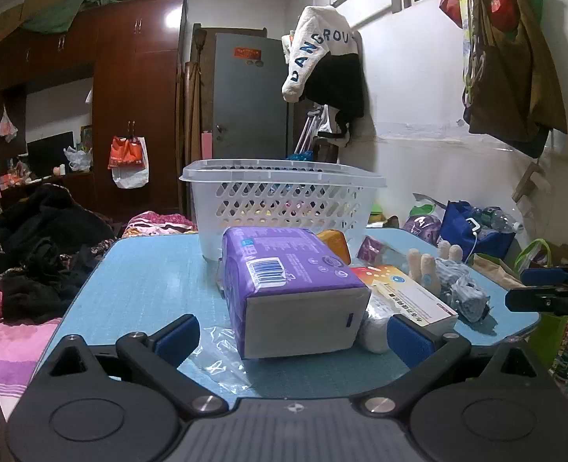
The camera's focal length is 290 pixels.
Q1. Point to a white plastic basket.
A1. (280, 199)

Q2. Let me know the depth of the spot at pixel (196, 166). Give it in mm.
A2. The spot at pixel (196, 166) sits about 456 mm away.

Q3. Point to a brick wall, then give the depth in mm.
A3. I don't see any brick wall in this image.

Q4. What's the depth of the spot at pixel (479, 308) in this frame (mm)?
A4. 261 mm, roughly.

Q5. i need the depth for the wall near (400, 76)
Give it in mm.
A5. Depth: 1172 mm.

Q6. Where in the image can you see a purple tissue pack?
A6. (293, 286)

Q7. how much further is the spot at pixel (148, 167) than the blue table near (155, 282) from the cam
Give it in mm.
A7. My estimate is 1966 mm.

